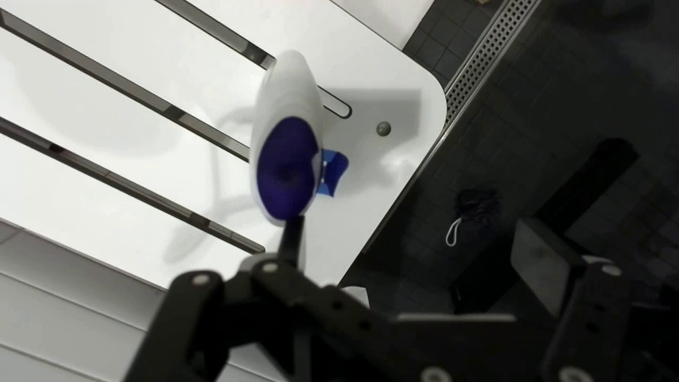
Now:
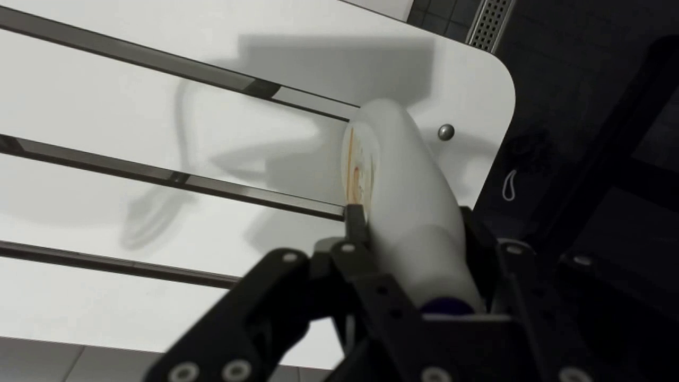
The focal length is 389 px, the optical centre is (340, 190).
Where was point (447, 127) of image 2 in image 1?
[386, 125]
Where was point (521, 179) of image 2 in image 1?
[464, 227]
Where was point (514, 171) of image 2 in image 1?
[460, 219]
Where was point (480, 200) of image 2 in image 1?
[424, 238]
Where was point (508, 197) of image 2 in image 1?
[450, 243]
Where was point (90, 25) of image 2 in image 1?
out of view
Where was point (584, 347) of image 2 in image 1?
on the gripper
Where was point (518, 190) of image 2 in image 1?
[459, 238]
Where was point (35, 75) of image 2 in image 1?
out of view
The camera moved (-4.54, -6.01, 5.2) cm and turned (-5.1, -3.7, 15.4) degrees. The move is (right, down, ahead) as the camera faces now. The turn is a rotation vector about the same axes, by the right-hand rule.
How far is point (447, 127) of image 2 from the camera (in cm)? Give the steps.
Match in image 1: (386, 125)
Lens distortion: small
Corrected for the turn = (386, 125) rotated by (5.1, 3.7, -15.4) degrees = (388, 75)
Shift in x = 388 - 447 = -59 px
Pixels from centre = 388 - 340 = 48 px
Depth = (focal length × move right - pixels from centre × move ahead) / shift = (389 × (-4.54) - 48 × 5.2) / (-59) = (-1766.06 - 249.6) / (-59) = -2015.66 / (-59) = 34.2 cm
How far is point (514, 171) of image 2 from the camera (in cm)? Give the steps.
Match in image 1: (460, 219)
Lens distortion: small
Corrected for the turn = (460, 219) rotated by (5.1, 3.7, -15.4) degrees = (487, 148)
Shift in x = 487 - 514 = -27 px
Pixels from centre = 487 - 340 = 147 px
Depth = (focal length × move right - pixels from centre × move ahead) / shift = (389 × (-4.54) - 147 × 5.2) / (-27) = (-1766.06 - 764.4) / (-27) = -2530.46 / (-27) = 93.7 cm
